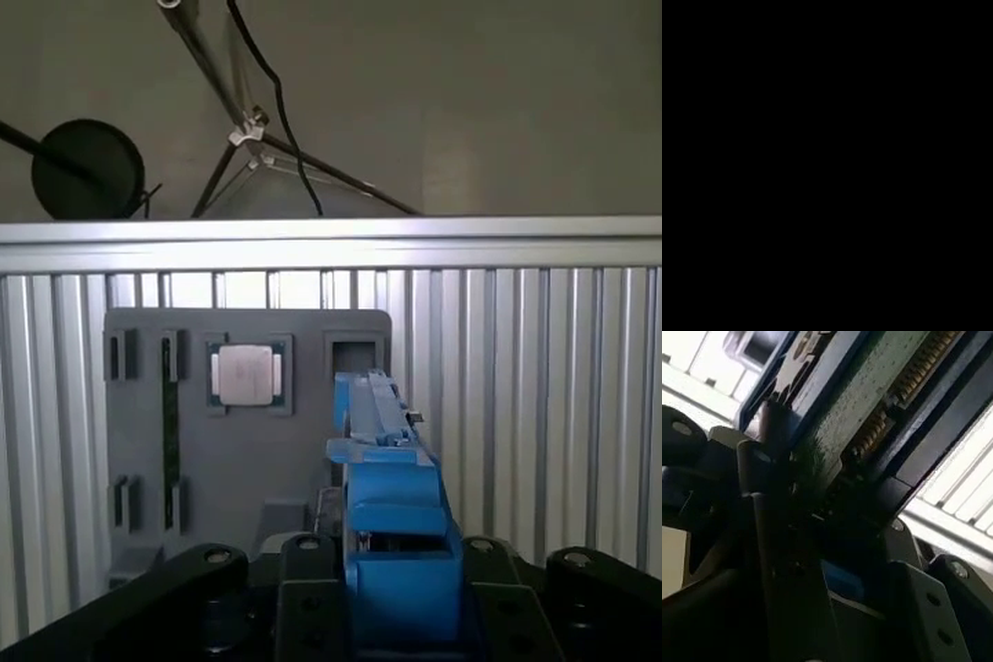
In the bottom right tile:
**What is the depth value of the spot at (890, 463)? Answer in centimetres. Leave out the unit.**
11

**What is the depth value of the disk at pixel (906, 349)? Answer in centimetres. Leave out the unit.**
11

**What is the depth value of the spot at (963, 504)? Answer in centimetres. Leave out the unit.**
47

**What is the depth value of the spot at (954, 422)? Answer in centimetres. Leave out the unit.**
11

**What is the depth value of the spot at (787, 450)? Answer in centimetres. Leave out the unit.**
14

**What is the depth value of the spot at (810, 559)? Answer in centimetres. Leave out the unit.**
9

